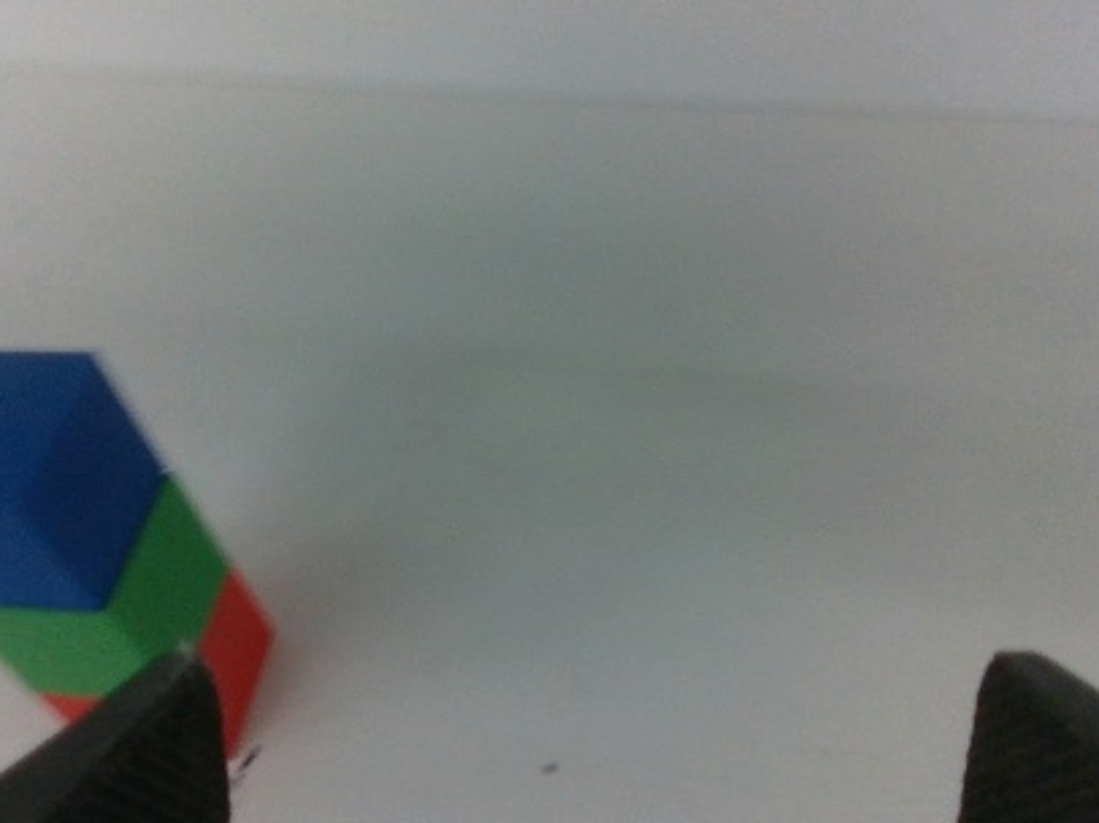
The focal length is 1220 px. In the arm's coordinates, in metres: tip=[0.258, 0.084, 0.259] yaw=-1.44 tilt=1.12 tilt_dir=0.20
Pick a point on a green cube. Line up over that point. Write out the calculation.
Green cube: pixel (71, 651)
Where the gripper would land: below the picture
Offset right in the picture: about -0.163 m
Offset up in the picture: about 0.137 m
Picture right, in the arm's axes = (cos(yaw), sin(yaw)) = (cos(-1.44), sin(-1.44)) = (0.130, -0.991)
Picture up, in the arm's axes = (-sin(yaw), cos(yaw)) = (0.991, 0.130)
Move = offset right * picture right + offset up * picture up = -0.163 * (0.130, -0.991) + 0.137 * (0.991, 0.130) = (0.115, 0.179) m
Target = tip + move = (0.258, 0.084) + (0.115, 0.179) = (0.373, 0.263) m
Distance to move = sqrt(0.115^2 + 0.179^2) = 0.213 m
Lined up before the move (within 0.02 m)? 0.213 >= 0.02, so no
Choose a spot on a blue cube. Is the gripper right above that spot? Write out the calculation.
Blue cube: pixel (9, 477)
Where the gripper would land: below the picture
Offset right in the picture: about -0.148 m
Offset up in the picture: about 0.139 m
Picture right, in the arm's axes = (cos(yaw), sin(yaw)) = (cos(-1.44), sin(-1.44)) = (0.130, -0.991)
Picture up, in the arm's axes = (-sin(yaw), cos(yaw)) = (0.991, 0.130)
Move = offset right * picture right + offset up * picture up = -0.148 * (0.130, -0.991) + 0.139 * (0.991, 0.130) = (0.119, 0.165) m
Target = tip + move = (0.258, 0.084) + (0.119, 0.165) = (0.377, 0.249) m
Distance to move = sqrt(0.119^2 + 0.165^2) = 0.203 m
Lined up (within 0.02 m)? 0.203 >= 0.02, so no
